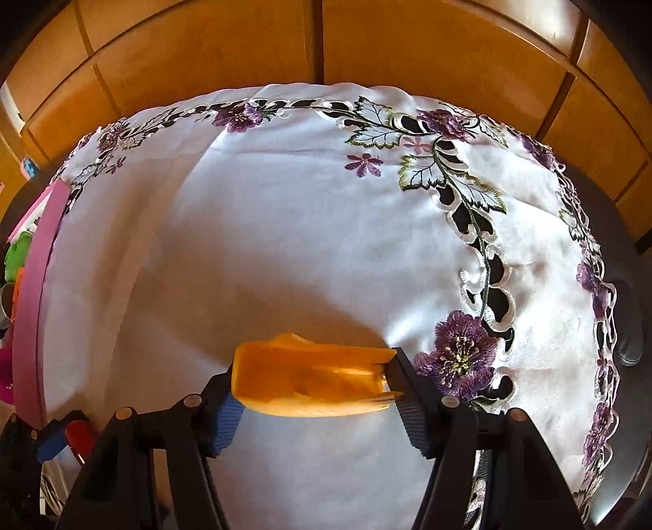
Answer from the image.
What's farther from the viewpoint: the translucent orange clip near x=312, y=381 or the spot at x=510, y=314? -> The spot at x=510, y=314.
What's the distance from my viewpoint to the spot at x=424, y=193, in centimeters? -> 16.2 centimetres.
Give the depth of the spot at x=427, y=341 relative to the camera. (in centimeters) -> 12.3 centimetres.
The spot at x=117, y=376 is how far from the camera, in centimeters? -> 11.0 centimetres.
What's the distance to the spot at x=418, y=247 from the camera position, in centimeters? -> 14.6 centimetres.
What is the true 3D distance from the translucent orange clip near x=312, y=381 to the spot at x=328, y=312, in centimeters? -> 4.8 centimetres.
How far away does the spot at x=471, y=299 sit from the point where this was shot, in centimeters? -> 13.1 centimetres.
